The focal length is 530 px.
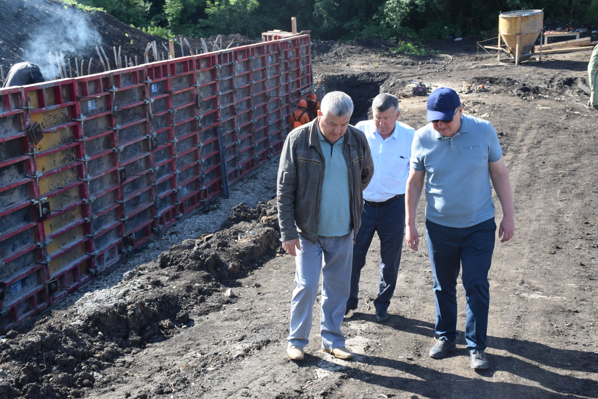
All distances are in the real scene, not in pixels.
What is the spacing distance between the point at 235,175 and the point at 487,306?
9354 mm

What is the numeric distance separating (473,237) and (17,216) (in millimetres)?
5506

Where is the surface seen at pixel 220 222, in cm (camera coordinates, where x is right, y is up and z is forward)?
(-159, -48, 1070)

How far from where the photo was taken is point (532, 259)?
6.58 metres

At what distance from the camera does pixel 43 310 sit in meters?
7.04

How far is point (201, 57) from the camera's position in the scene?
10.8 metres

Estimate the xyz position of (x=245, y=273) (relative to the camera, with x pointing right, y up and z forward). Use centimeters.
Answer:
(-75, -105, 742)

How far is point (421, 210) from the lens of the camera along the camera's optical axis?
9.30m

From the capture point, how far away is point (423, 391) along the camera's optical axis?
399 cm

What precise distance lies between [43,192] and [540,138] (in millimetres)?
10703

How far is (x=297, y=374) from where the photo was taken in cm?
428

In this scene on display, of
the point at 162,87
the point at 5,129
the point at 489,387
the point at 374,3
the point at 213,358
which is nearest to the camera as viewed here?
the point at 489,387

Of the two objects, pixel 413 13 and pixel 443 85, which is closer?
pixel 443 85

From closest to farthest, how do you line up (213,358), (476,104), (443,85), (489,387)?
(489,387)
(213,358)
(476,104)
(443,85)

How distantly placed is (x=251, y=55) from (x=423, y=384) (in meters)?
10.5

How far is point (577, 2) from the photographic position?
2800 centimetres

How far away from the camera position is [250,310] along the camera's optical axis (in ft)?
19.5

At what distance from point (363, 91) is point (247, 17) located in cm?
1270

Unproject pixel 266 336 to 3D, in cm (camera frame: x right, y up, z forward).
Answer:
(-32, -134, 511)

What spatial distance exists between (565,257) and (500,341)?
2.50 meters

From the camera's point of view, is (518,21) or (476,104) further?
(518,21)

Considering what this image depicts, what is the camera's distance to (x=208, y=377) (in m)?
4.45

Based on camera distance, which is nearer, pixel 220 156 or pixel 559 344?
pixel 559 344
